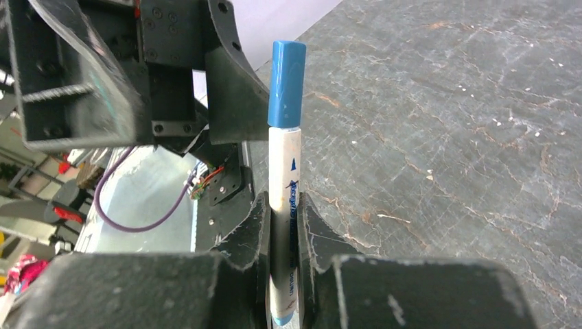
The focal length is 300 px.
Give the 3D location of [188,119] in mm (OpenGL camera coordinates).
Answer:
(-71, 32, -209)

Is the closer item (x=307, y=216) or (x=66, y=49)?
(x=307, y=216)

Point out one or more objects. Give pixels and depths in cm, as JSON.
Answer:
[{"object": "blue cap", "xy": [287, 92], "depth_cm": 10.5}, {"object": "white pen", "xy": [283, 172], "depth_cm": 11.3}]

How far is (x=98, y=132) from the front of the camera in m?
0.11

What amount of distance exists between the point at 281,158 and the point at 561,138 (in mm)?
257

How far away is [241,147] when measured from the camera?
1.723 feet

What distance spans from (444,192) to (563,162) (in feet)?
0.28

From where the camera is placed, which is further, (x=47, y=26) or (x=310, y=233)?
(x=47, y=26)

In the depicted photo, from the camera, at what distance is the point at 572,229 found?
0.20 meters

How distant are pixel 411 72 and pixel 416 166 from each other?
0.14 metres

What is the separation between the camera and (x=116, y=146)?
10.5 centimetres

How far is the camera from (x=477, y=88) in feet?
1.01

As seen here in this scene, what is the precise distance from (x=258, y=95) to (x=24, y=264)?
3498 mm

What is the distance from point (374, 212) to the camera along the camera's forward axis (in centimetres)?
30.3

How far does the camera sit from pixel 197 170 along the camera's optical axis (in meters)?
0.58

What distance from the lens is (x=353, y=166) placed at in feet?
1.16

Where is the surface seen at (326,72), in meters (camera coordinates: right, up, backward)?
(0.062, 0.156, -0.496)

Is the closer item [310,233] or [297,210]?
[310,233]
